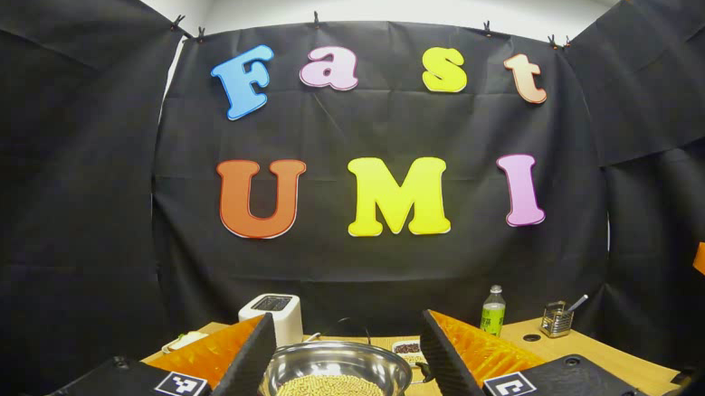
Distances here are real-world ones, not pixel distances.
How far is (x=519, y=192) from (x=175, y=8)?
2258 millimetres

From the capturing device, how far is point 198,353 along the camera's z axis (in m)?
0.094

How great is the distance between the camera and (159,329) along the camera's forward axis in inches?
28.66

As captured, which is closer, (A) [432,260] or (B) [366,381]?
(B) [366,381]

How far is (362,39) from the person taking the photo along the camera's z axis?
3.330 ft

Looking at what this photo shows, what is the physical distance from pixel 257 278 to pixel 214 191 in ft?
1.211

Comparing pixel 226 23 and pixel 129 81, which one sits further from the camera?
pixel 226 23

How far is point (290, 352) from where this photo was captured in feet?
1.554

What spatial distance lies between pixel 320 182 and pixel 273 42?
2.370 feet

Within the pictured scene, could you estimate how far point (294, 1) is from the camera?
4.982ft

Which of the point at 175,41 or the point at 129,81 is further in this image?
the point at 175,41

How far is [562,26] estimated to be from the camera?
54.82 inches

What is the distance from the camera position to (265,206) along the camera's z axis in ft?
3.053

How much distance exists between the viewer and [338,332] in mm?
855

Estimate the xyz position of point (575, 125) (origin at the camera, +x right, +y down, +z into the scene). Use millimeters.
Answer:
(910, -333, 889)

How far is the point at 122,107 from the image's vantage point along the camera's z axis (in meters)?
0.723

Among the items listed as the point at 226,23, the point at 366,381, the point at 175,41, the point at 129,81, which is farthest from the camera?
the point at 226,23

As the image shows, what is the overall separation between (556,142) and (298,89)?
3.344 feet

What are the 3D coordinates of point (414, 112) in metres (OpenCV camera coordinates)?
(0.219, -0.345, 0.972)

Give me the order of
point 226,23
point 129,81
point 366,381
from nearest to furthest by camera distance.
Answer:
point 366,381, point 129,81, point 226,23

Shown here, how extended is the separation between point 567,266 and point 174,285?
1421mm

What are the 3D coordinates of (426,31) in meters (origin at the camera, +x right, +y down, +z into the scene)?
(0.314, -0.803, 1.008)

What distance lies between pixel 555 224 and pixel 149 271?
1427 millimetres
